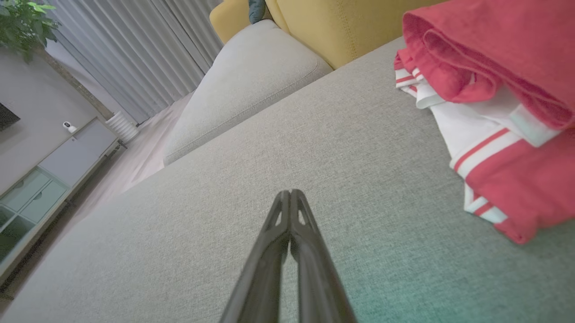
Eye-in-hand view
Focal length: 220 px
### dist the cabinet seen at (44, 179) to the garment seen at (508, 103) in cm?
279.2 cm

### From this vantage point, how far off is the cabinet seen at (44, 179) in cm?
181.3 cm

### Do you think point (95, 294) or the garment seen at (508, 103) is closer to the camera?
the garment seen at (508, 103)

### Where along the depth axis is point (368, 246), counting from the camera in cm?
13.7 cm

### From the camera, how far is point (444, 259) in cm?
11.6 cm

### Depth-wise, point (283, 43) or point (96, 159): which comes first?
point (283, 43)

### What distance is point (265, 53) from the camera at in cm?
79.0 cm

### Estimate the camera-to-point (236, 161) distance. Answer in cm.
27.3 cm

